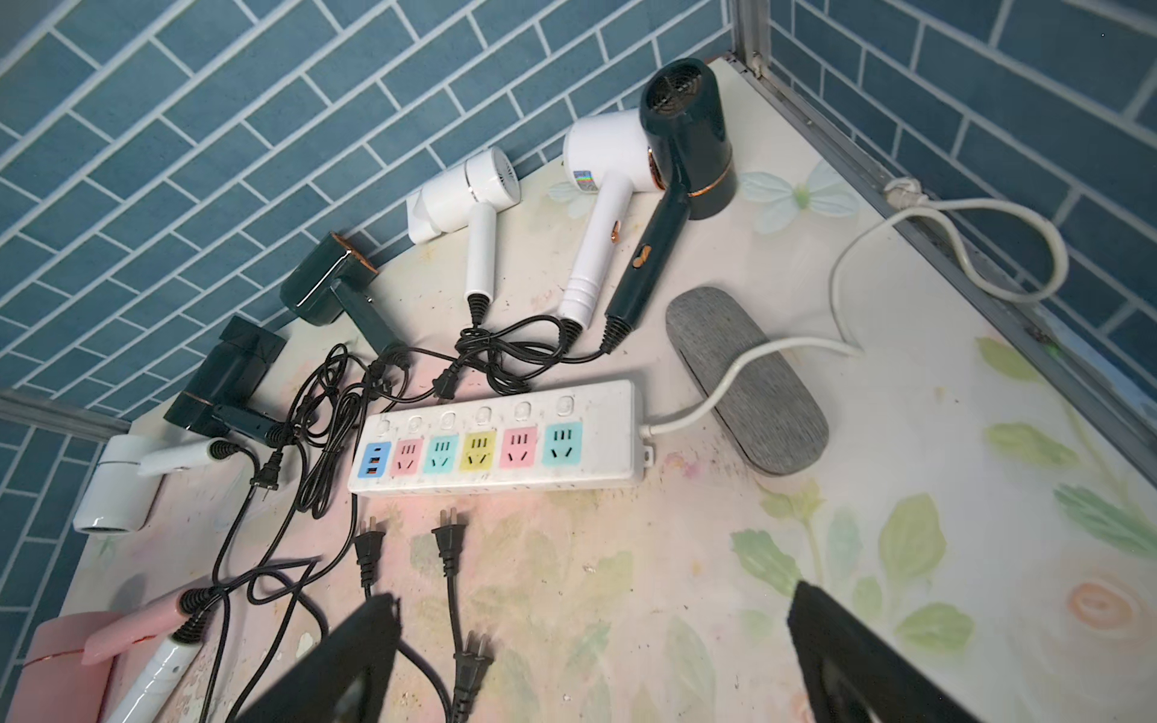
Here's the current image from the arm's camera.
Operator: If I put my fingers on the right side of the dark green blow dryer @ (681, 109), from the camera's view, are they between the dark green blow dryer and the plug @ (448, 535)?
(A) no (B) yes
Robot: (A) no
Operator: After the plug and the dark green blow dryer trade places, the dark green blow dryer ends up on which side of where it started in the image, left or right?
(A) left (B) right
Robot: (A) left
